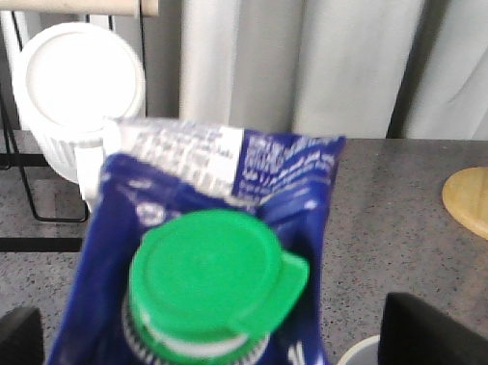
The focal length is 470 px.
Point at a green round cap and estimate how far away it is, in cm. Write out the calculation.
Location: (216, 283)
Edge pixels: (149, 347), (263, 224)
Apparent span = sqrt((263 - 149)^2 + (347 - 224)^2) = 168 px
Actual span ≈ 3.4 cm
Distance from the camera = focal length * actual span / apparent span = 470 * 3.4 / 168 = 9.5 cm
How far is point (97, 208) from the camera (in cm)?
10.5
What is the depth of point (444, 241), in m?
0.414
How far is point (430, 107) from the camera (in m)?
0.544
